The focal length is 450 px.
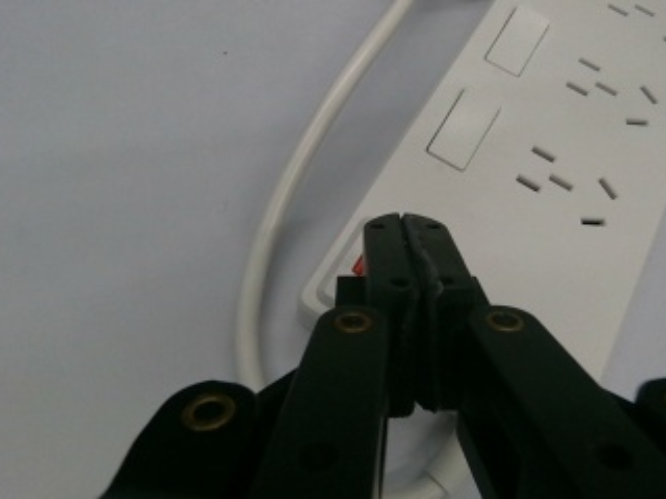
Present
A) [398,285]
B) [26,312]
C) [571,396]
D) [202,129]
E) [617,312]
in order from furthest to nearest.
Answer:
[202,129] → [26,312] → [617,312] → [398,285] → [571,396]

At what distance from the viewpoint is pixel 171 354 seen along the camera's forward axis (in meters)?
0.144

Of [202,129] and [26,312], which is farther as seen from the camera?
[202,129]

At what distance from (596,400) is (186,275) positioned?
0.417 feet

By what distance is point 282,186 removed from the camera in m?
0.146

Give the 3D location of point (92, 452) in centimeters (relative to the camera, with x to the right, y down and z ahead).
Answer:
(-6.9, 5.9, 13.5)

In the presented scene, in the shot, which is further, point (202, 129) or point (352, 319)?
point (202, 129)

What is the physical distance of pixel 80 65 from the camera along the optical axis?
0.179 metres

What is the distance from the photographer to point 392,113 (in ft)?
0.578

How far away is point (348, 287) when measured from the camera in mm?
91

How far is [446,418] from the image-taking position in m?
0.139

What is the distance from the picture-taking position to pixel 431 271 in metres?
0.084

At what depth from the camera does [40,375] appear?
0.142m

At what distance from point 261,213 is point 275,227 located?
0.71 inches

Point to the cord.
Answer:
(284, 196)

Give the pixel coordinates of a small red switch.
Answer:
[359,267]

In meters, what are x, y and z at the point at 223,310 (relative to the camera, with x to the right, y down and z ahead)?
(-0.035, 0.020, 0.149)

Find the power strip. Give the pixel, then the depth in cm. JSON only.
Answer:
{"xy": [554, 146], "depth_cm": 14.4}

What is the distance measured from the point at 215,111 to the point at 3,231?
0.081m

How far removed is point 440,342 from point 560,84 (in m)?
0.121
